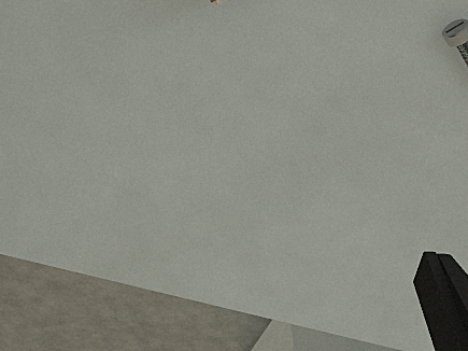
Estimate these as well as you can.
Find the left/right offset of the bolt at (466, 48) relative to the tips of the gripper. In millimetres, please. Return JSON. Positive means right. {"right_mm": 172}
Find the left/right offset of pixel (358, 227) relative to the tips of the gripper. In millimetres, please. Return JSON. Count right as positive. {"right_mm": 128}
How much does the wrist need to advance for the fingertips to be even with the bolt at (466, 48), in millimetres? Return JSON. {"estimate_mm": 279}
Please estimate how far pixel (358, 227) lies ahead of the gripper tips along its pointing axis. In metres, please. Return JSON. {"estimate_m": 0.294}
